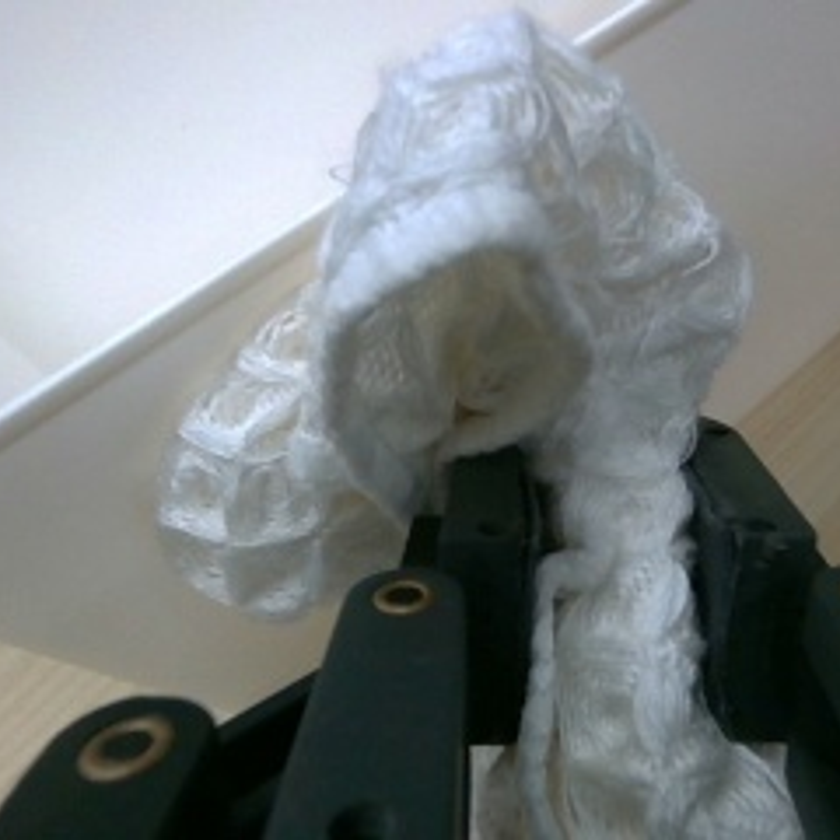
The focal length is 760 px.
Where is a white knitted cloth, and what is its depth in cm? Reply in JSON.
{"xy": [519, 313], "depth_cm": 7.9}
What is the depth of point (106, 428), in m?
0.084
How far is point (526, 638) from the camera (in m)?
0.079
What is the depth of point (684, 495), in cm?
8.7
